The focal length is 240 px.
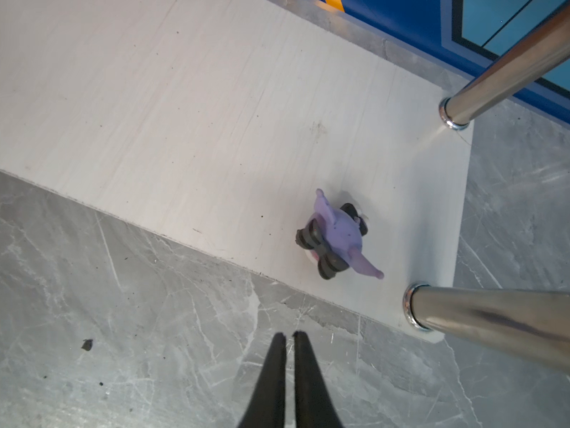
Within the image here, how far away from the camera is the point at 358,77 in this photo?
0.199 metres

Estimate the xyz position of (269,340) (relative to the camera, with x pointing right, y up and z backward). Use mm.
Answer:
(-13, -101, -209)

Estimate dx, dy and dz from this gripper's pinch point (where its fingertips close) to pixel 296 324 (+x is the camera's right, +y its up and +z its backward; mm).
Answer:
(10, -44, -120)

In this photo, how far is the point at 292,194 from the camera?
16.9cm

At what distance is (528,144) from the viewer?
12.01 inches

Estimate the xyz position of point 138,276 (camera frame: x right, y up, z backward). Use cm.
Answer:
(-12.1, -4.8, -20.3)

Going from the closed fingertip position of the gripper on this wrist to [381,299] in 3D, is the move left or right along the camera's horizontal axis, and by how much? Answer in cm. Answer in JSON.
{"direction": "right", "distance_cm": 6.5}

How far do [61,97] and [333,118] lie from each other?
186mm

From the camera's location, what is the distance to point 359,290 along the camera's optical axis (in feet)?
0.535

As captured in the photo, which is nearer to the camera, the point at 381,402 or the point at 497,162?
the point at 381,402

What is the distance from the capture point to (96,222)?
0.675 feet

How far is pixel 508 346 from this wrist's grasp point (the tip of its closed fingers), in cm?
10.0

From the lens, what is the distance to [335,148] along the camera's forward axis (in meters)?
0.182

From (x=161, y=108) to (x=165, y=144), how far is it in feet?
0.085

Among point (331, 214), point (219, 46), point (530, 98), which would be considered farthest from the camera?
point (530, 98)

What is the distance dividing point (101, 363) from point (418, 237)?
10.05 inches

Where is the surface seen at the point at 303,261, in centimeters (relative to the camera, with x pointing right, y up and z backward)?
(1.3, -2.9, -16.1)

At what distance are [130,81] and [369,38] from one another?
278mm

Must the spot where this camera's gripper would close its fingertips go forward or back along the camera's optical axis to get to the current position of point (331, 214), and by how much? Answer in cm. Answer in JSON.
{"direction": "forward", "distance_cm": 3.3}

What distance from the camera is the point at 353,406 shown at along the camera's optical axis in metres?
0.209

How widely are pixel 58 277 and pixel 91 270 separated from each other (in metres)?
0.023

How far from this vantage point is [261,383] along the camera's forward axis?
2.73 inches

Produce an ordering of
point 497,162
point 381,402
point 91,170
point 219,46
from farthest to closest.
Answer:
point 497,162 → point 381,402 → point 219,46 → point 91,170

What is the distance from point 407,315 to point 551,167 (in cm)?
32.3

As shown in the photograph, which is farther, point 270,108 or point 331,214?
point 270,108

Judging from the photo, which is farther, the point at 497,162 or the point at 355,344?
the point at 497,162

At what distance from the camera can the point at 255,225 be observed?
0.527ft
